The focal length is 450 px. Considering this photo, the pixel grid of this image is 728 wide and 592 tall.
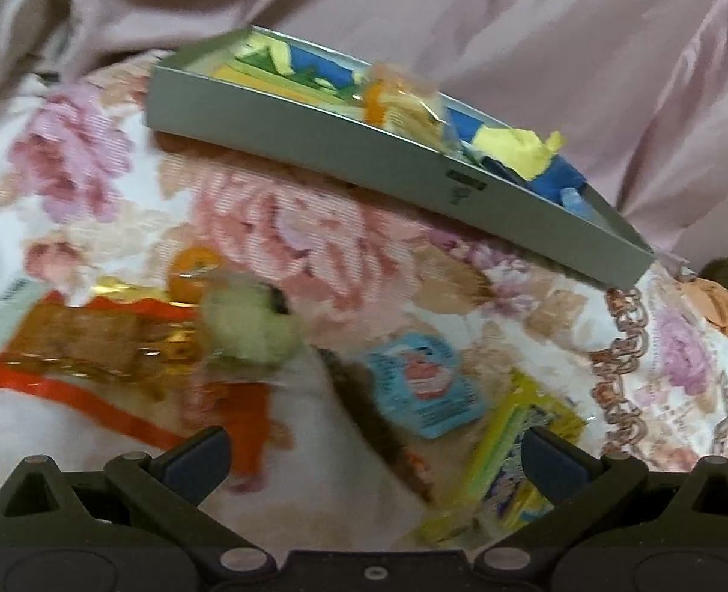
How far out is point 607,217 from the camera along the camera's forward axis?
340 mm

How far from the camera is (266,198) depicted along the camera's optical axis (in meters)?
0.26

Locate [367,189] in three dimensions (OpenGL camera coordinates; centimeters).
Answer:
(0.2, 6.3, -26.3)

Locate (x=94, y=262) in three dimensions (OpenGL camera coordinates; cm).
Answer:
(-15.4, 2.1, -22.3)

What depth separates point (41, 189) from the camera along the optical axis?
213 millimetres

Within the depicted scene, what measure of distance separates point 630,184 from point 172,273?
2.243 feet

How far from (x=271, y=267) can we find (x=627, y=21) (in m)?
0.54

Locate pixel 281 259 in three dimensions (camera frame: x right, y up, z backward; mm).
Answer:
(-50, 22, -267)

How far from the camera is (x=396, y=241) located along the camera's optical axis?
274 millimetres

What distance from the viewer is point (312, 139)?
222 mm

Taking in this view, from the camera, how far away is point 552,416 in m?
0.22

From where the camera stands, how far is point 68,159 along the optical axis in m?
0.23

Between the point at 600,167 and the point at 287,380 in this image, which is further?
the point at 600,167

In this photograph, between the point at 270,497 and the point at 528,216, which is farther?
the point at 528,216

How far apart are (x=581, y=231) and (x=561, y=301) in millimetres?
58

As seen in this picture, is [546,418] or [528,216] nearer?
[546,418]

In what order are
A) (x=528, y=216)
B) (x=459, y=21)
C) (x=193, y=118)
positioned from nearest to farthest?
1. (x=193, y=118)
2. (x=528, y=216)
3. (x=459, y=21)

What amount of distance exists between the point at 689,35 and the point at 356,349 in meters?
0.70

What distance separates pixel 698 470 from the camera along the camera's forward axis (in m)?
0.07

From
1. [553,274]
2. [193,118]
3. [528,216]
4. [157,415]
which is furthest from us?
[553,274]

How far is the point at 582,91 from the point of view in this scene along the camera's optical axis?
51.3 centimetres

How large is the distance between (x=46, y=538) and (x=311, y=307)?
211 mm

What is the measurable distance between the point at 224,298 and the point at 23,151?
0.601 feet
